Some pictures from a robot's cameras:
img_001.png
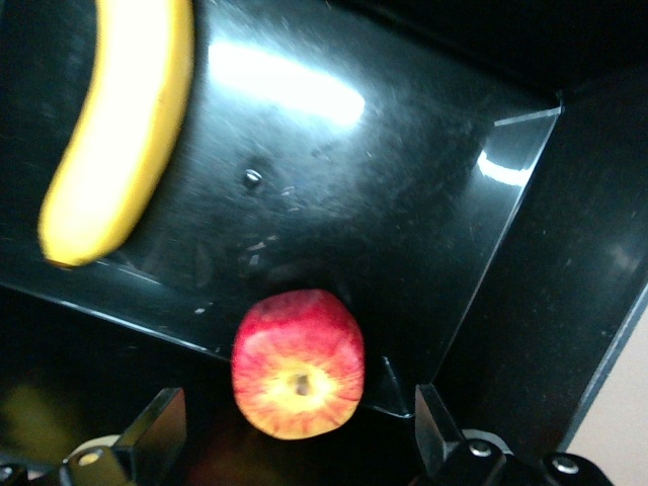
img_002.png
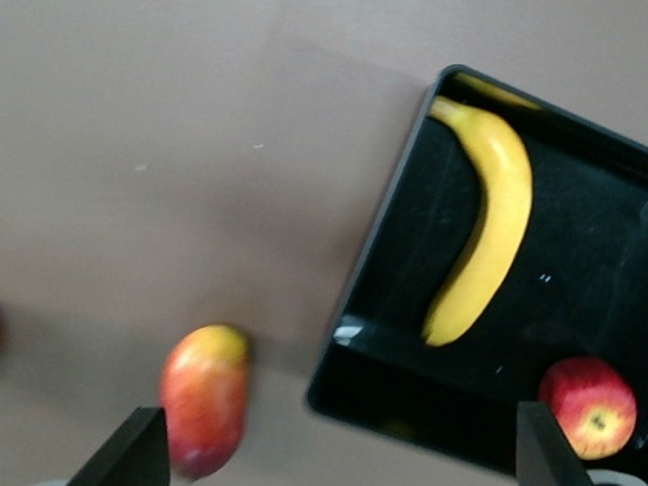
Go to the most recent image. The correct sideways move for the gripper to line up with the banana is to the right.
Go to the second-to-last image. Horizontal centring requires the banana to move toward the right.
